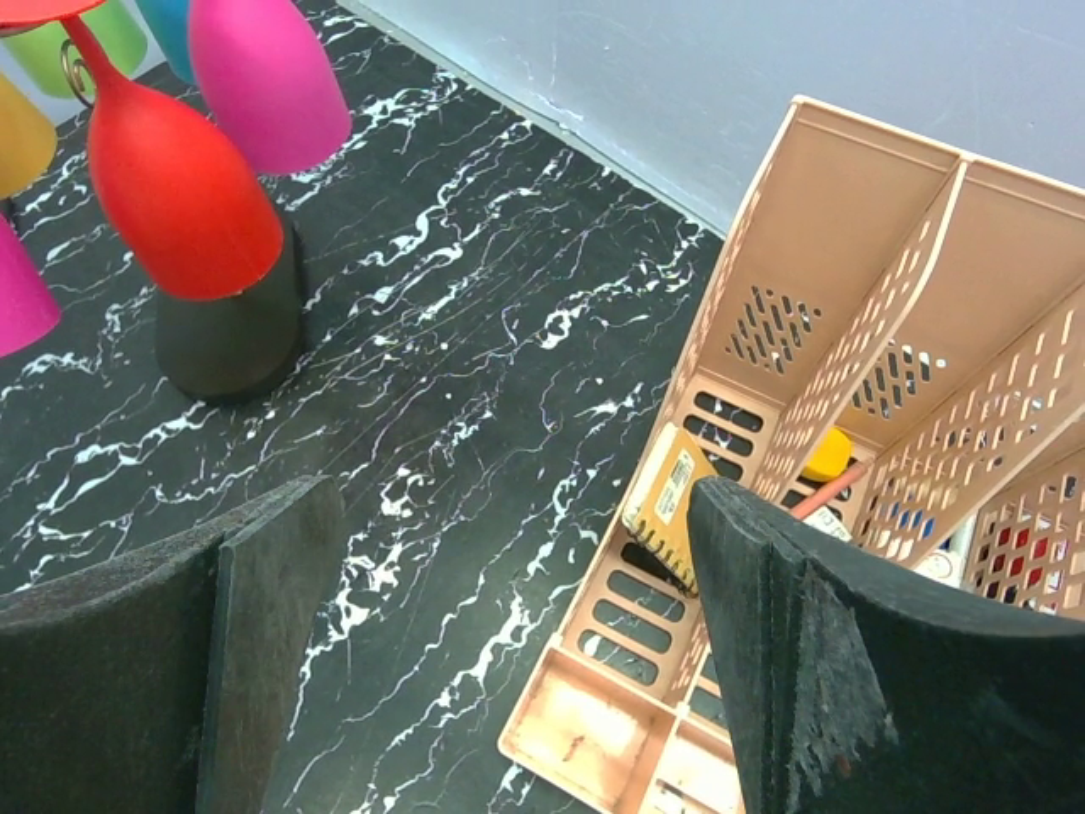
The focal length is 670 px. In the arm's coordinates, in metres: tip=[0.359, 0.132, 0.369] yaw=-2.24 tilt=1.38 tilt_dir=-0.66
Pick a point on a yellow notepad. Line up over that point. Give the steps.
Yellow notepad: pixel (653, 516)
Spot straight below the gripper: (529, 661)
Offset right in the picture ≈ 0.080 m
Offset up in the picture ≈ 0.087 m
Picture right, in the arm's axes = (cos(yaw), sin(yaw)) = (cos(-2.24), sin(-2.24)) = (-0.620, -0.784)
Picture up, in the arm's axes = (-sin(yaw), cos(yaw)) = (0.784, -0.620)
Move = offset right * picture right + offset up * picture up = 0.080 * (-0.620, -0.784) + 0.087 * (0.784, -0.620) = (0.019, -0.117) m
Target = tip + move = (0.359, 0.132) + (0.019, -0.117) = (0.378, 0.015) m
Distance to move = sqrt(0.019^2 + (-0.117)^2) = 0.119 m
Lined up before the move (within 0.02 m)? 0.119 >= 0.02, so no
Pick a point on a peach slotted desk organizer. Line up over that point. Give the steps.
Peach slotted desk organizer: pixel (853, 275)
Spot straight below the gripper: (529, 661)
Offset right in the picture ≈ 0.191 m
Offset up in the picture ≈ 0.196 m
Picture right, in the arm's axes = (cos(yaw), sin(yaw)) = (cos(-2.24), sin(-2.24)) = (-0.620, -0.784)
Picture up, in the arm's axes = (-sin(yaw), cos(yaw)) = (0.784, -0.620)
Move = offset right * picture right + offset up * picture up = 0.191 * (-0.620, -0.784) + 0.196 * (0.784, -0.620) = (0.035, -0.271) m
Target = tip + move = (0.359, 0.132) + (0.035, -0.271) = (0.394, -0.139) m
Distance to move = sqrt(0.035^2 + (-0.271)^2) = 0.273 m
Lined up before the move (within 0.02 m)? 0.273 >= 0.02, so no
